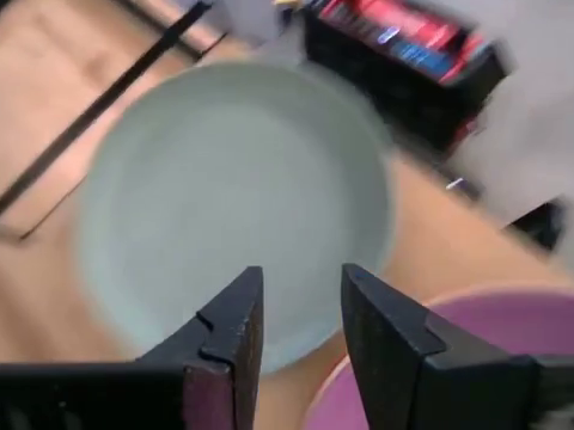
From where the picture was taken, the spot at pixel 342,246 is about 21.6 cm away.
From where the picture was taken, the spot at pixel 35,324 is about 38.2 cm away.
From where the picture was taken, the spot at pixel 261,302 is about 8.8 cm away.
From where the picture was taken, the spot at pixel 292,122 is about 23.5 cm away.
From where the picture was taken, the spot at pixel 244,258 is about 22.1 cm away.
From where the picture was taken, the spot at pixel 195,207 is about 23.4 cm away.
